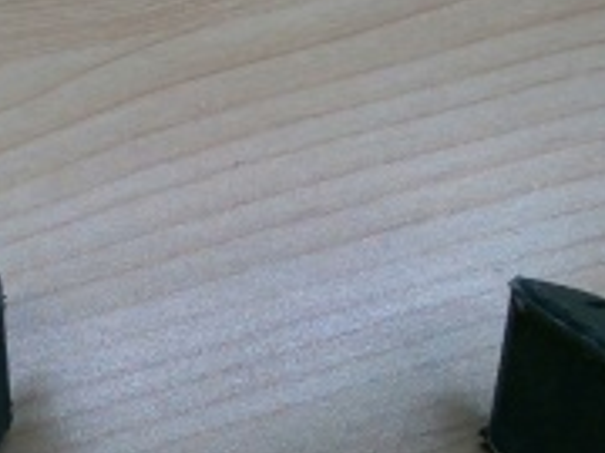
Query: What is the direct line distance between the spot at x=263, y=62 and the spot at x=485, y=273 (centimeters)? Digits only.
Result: 5.9
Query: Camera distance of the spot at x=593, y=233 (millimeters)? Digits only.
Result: 139
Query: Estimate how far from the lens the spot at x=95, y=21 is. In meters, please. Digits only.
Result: 0.148
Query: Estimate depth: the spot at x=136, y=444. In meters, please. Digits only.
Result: 0.105
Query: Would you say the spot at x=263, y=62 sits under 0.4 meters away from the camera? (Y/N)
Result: Y
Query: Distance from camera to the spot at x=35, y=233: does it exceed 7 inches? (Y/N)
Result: N
